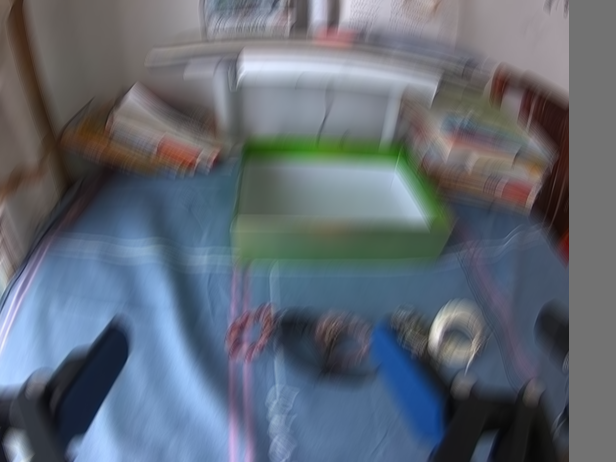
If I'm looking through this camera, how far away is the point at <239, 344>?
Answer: 11.4 inches.
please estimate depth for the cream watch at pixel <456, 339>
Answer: 11.6 inches.
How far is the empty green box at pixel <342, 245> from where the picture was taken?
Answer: 13.6 inches.
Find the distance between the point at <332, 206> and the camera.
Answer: 18.1 inches.
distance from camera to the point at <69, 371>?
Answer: 2.4 inches.
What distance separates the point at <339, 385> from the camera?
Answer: 10.2 inches.
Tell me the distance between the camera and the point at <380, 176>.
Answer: 20.2 inches.
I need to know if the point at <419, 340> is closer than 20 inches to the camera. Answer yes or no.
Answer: Yes.
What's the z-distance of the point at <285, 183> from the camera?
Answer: 19.6 inches.
